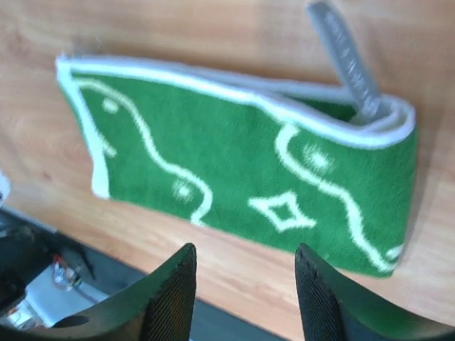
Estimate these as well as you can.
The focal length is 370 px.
How far does the TCP still need to travel forward to reach the level of the white care tag at (351, 70)? Answer in a sentence. -> The along-axis distance from the fingertips to the white care tag at (351, 70) works out to 67 millimeters.
Sideways, where's the green towel at (260, 160) compared to the fingertips? Answer in a sentence. -> The side-to-side move that centers the gripper on the green towel at (260, 160) is 8 millimeters right.
In the approach direction, what's the distance between the fingertips and the green towel at (260, 160)? Answer in a sentence. -> The fingertips would draw even with the green towel at (260, 160) after a forward move of 79 millimeters.
How big is the sideways gap from the hand to the white care tag at (351, 70), and which way? Answer in a sentence. -> For the fingers to line up with the white care tag at (351, 70), the hand should shift 46 millimeters right.
